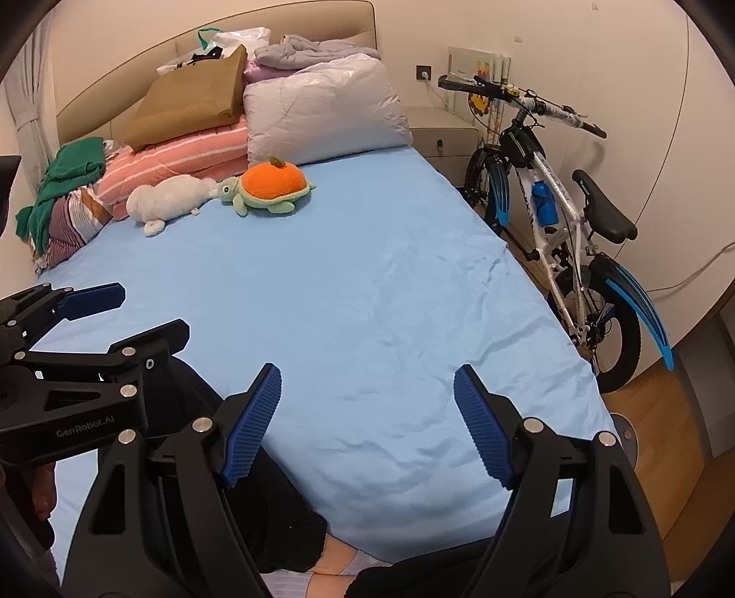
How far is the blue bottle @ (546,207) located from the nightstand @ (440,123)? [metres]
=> 0.69m.
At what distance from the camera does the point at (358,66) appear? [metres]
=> 0.61m.
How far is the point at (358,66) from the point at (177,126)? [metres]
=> 0.56m.
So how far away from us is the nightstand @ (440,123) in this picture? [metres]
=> 1.12m.
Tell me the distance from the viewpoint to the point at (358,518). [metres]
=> 0.26m.
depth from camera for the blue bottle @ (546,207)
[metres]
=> 0.74m.
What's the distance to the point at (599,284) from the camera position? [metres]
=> 0.58m.
